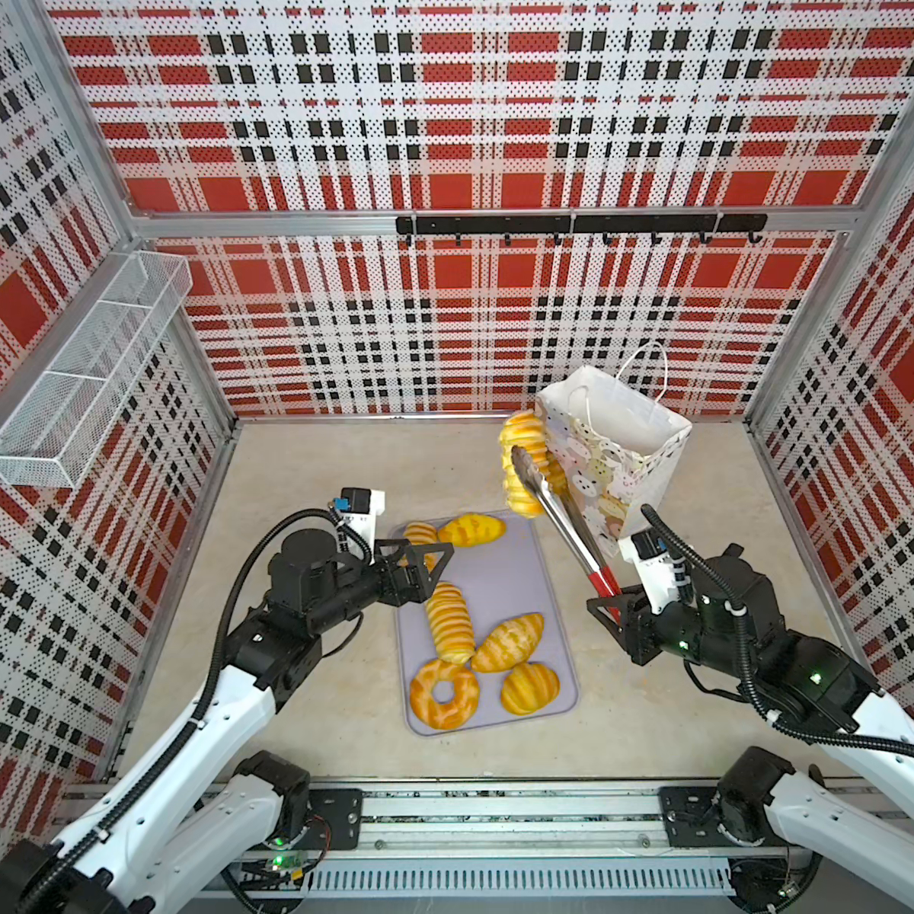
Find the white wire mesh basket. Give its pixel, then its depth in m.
(52, 436), 0.694 m
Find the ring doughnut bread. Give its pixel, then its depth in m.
(464, 683), 0.846 m
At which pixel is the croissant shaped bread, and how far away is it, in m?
(512, 643), 0.867 m
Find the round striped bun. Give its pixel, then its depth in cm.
(529, 686), 82.1 cm
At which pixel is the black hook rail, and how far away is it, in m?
(506, 226), 0.900 m
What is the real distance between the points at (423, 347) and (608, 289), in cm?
38.0
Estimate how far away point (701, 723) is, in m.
0.830
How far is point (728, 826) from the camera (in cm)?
71.4
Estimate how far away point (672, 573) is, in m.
0.621
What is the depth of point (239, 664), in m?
0.540
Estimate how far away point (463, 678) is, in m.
0.848
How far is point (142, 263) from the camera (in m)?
0.903
